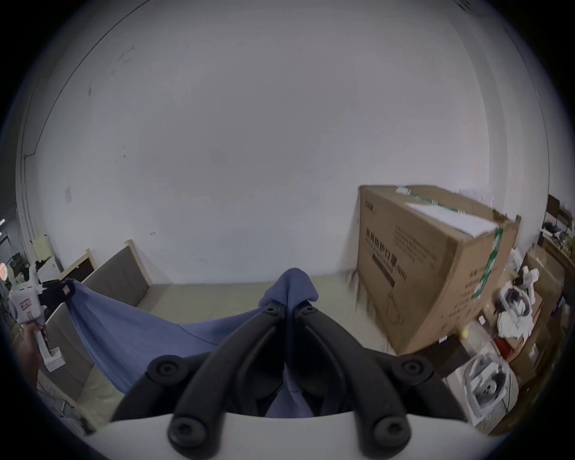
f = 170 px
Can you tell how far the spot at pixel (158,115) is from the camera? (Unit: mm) 612 millimeters.
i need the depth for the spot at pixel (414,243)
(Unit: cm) 41.7 centimeters.
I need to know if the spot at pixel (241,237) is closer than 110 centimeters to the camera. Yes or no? Yes.
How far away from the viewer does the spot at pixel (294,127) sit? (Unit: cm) 69.3 centimeters.
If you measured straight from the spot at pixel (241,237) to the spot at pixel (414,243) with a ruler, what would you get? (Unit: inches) 31.4 inches.
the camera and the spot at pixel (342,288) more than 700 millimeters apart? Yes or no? Yes.
